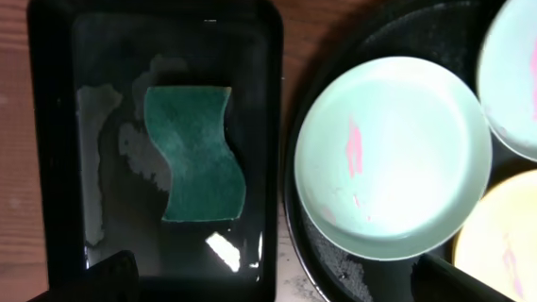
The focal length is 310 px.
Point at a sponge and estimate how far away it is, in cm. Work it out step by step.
Position in the image: (184, 109)
Endpoints: (184, 85), (205, 221)
Apparent size = √((205 − 184)² + (221 − 85)²) = 138 px
True size ≈ 11.4 cm
Distance from the camera = focal length × true size ÷ apparent size = 310 × 11.4 ÷ 138 = 25.6 cm
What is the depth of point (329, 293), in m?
0.301
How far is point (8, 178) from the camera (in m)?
0.274
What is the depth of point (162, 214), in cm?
28.9
